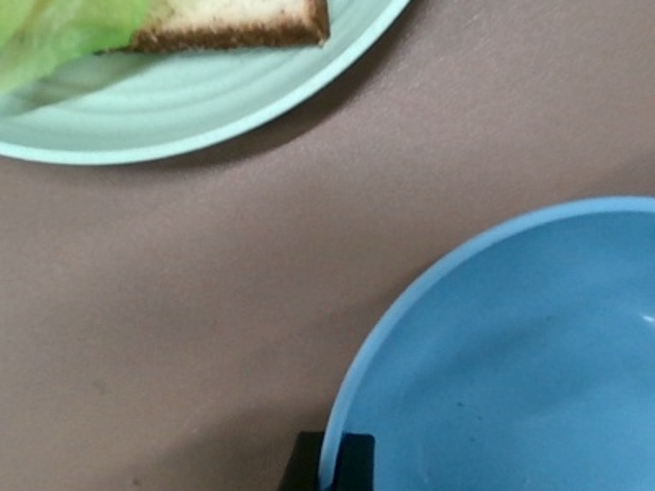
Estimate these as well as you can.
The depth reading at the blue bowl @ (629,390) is 170 mm.
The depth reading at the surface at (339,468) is 142 mm.
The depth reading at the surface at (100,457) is 200 mm.
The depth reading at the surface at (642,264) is 153 mm.
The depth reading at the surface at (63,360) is 198 mm.
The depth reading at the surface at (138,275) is 193 mm.
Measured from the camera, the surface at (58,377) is 199 mm away.
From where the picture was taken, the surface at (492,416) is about 175 mm away.
